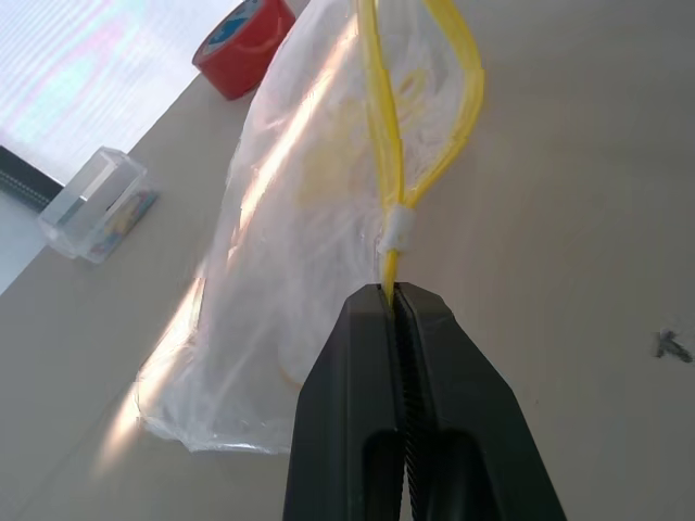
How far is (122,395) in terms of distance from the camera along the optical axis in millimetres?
235

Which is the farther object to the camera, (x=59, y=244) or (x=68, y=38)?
(x=68, y=38)

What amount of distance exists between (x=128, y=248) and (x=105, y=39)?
0.499 metres

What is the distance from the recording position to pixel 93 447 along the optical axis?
0.728 ft

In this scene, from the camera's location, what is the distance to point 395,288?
3.65 inches

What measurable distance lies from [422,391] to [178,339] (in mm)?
199

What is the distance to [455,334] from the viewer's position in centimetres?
7.3

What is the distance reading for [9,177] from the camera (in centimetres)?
67.4

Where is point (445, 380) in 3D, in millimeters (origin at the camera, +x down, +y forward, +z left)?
(18, 65, -15)

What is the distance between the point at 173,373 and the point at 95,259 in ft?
0.708

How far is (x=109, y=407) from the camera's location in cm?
23.6

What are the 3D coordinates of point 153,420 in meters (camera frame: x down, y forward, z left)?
(0.075, 0.198, 0.091)

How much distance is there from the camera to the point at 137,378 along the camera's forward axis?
0.235 meters

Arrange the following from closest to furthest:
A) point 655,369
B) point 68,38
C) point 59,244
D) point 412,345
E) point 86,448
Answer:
1. point 412,345
2. point 655,369
3. point 86,448
4. point 59,244
5. point 68,38

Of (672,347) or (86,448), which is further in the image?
(86,448)

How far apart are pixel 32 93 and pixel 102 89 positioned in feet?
0.321

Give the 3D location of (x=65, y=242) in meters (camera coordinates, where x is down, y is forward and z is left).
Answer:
(-0.016, 0.365, 0.243)

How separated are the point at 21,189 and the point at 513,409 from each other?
853mm

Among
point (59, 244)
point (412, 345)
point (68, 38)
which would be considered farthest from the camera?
point (68, 38)

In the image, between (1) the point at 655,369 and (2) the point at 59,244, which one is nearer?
(1) the point at 655,369

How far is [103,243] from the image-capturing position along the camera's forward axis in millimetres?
366

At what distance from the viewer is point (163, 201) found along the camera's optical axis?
0.374 m

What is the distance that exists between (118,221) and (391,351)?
14.30 inches
